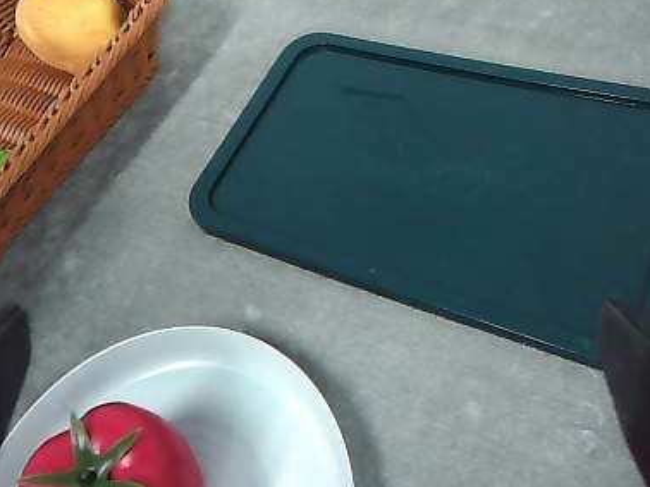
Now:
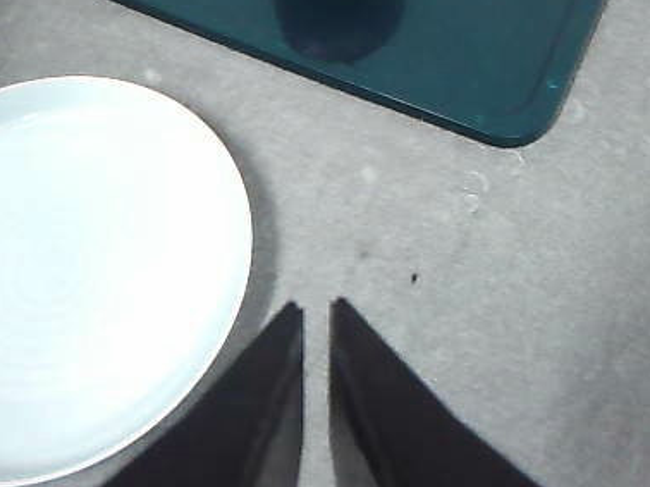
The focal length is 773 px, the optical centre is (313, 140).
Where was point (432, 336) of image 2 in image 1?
out of view
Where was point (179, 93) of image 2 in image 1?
[277, 330]
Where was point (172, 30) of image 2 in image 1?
[268, 261]
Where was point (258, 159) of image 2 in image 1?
[358, 399]
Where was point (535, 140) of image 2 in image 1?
hidden
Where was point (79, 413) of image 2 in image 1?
out of view
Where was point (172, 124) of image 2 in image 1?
[271, 371]
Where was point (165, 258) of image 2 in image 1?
out of view
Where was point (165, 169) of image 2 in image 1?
[268, 419]
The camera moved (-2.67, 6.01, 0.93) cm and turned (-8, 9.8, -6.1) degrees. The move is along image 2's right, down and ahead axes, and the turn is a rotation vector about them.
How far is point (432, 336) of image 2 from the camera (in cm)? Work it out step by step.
Same point in image 1: out of view, so can't triangulate
Depth ~ 32.5 cm
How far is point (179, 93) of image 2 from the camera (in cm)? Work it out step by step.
Same point in image 1: (277, 330)
Lens distortion: small
With the camera's turn undone = (277, 330) rotated by (8, -9.8, 6.1) degrees = (130, 210)
Parallax in y = 210 - 93 = 117 px
Pixels from centre = 210 - 140 = 70 px
Depth = (focal length * move down - pixels from centre * move ahead) / parallax = (773 * 6.01 - 70 * 0.93) / 117 = (4645.73 - 65.1) / 117 = 4580.63 / 117 = 39.2 cm
